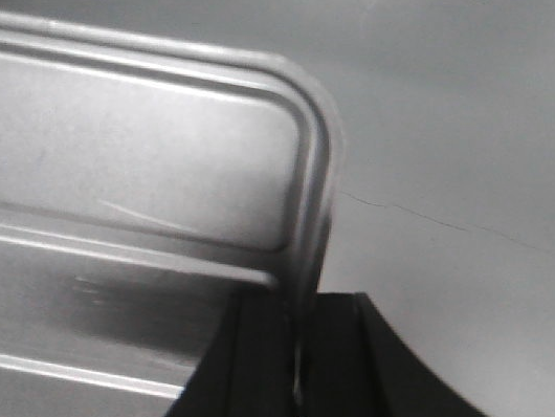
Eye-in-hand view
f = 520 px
> How much extra distance from the camera does pixel (212,228) have compared with pixel (252,414), in cm? Number only.
4.3
> Depth estimate for pixel (130,342), please. Answer in cm. Number only.
12.5
> Please determine how far apart pixel (349,304) and pixel (212,228) are. Answer in cm. Number only.
3.5
> Could you estimate how far pixel (324,180) is from the camera, in cm? Number only.
11.1
> Work out how far pixel (60,194) is from the camera's viewpoint. Answer in cm. Number only.
11.9
> Checking: how far is pixel (252,414) from pixel (324,180), in cm? Number only.
5.2
